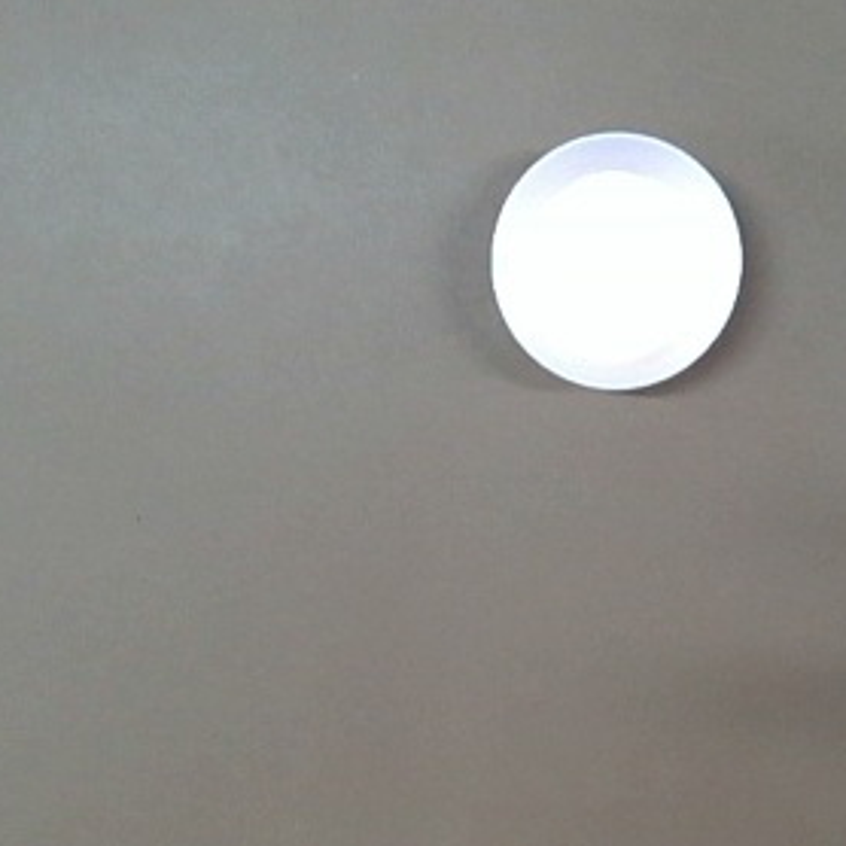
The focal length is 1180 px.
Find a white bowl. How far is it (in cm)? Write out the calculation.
Location: (619, 257)
Edge pixels: (617, 132), (617, 388)
Size in pixels = 388 - 132 = 256 px
True size ≈ 12.5 cm
Distance from the camera = focal length * true size / size in pixels = 1180 * 12.5 / 256 = 57.6 cm
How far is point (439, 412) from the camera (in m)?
0.631
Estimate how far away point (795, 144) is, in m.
0.596
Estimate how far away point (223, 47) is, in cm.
59.6
